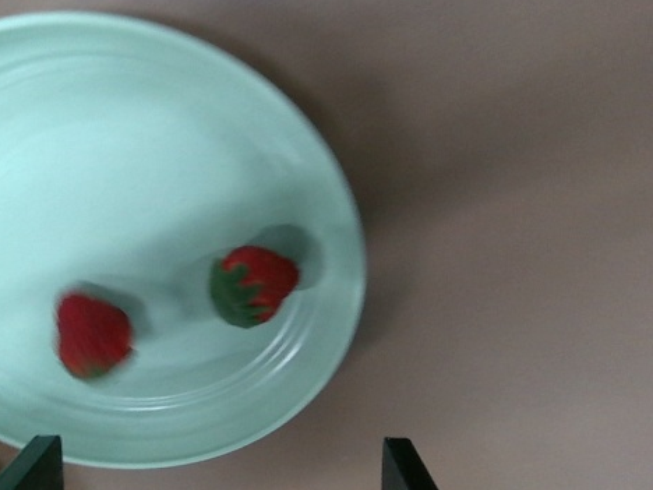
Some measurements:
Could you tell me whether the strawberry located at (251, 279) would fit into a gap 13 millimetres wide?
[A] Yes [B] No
B

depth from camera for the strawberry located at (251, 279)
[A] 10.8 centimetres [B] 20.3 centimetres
B

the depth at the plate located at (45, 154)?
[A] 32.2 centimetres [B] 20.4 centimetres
B

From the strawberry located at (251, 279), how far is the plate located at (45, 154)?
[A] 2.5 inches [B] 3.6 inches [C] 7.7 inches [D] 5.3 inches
B

